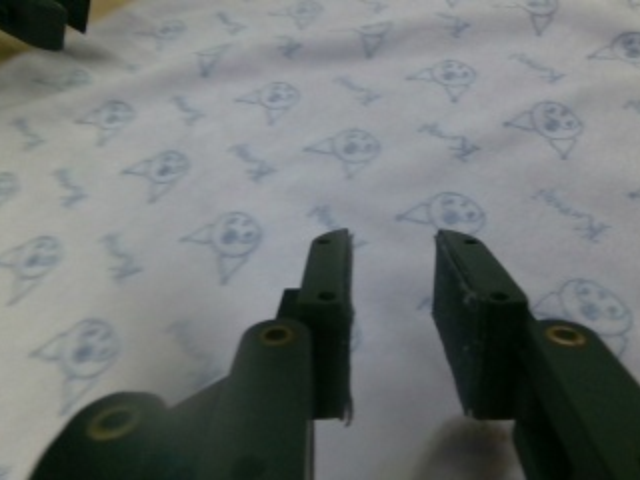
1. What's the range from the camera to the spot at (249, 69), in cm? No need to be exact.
23 centimeters
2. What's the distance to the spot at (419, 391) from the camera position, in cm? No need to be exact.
12 centimeters
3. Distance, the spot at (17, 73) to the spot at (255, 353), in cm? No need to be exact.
28 centimeters
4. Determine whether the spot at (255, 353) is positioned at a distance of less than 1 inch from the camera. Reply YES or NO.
NO
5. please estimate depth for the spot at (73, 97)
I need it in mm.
241 millimeters
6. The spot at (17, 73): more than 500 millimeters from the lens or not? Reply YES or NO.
NO
